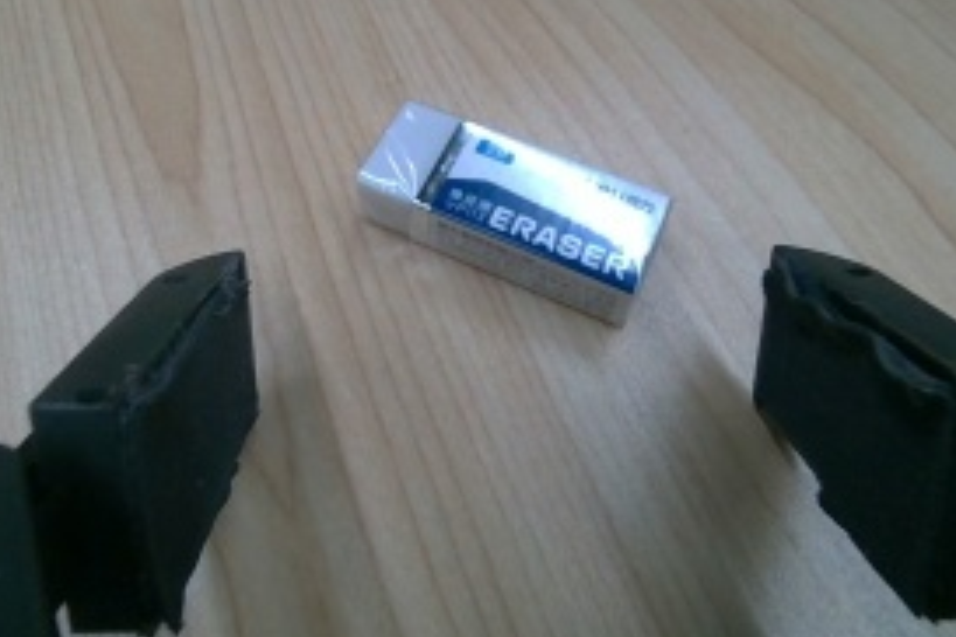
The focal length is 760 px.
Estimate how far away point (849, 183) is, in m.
0.125
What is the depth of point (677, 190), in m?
0.123
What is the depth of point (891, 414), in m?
0.067
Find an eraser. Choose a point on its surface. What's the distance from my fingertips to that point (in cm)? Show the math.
Where the fingertips would meet: at (503, 285), depth: about 11.2 cm
Eraser: at (551, 222), depth: about 10.5 cm
Forward = object depth - fingertip depth = 10.5 - 11.2 = -0.7 cm
Right of the fingertips: about 0.6 cm
Down from the fingertips: about -0.9 cm
Total distance = sqrt(forward^2 + right^2 + down^2) = sqrt((-0.7)^2 + 0.6^2 + (-0.9)^2) = 1.3 cm
